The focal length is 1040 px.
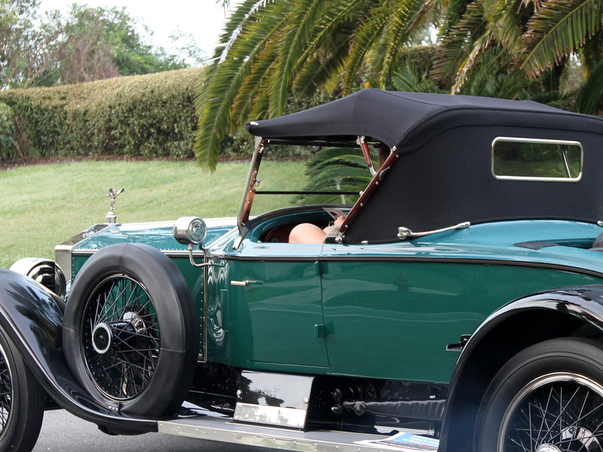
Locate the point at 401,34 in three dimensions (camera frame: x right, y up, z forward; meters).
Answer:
(1.07, 2.05, 11.09)

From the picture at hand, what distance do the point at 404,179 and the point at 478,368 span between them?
992 mm

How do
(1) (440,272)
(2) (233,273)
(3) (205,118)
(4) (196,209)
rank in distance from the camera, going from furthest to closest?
1. (4) (196,209)
2. (3) (205,118)
3. (2) (233,273)
4. (1) (440,272)

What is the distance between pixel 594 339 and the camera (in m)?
3.85

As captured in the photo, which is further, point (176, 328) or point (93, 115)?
point (93, 115)

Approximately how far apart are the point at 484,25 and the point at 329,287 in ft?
27.8

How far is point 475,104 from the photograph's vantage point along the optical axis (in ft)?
15.7

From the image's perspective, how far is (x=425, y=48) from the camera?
70.9ft

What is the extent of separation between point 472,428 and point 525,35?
698 centimetres

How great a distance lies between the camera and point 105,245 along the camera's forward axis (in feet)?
20.2

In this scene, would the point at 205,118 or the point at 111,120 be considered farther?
the point at 111,120

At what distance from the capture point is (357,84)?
14.3m

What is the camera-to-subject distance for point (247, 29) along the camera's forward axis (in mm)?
12099

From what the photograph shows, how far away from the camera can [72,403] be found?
522cm

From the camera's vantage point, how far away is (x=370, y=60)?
450 inches

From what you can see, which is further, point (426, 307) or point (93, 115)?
point (93, 115)

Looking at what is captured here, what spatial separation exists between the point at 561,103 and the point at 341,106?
9437mm

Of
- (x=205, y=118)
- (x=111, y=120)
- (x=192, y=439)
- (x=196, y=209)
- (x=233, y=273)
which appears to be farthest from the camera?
(x=111, y=120)

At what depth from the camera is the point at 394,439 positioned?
14.2ft

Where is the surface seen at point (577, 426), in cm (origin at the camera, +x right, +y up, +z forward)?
(104, -75, 380)

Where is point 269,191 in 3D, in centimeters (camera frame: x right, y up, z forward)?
(-18, 20, 594)

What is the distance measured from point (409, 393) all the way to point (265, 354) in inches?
30.2

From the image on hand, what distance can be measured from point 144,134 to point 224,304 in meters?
22.5
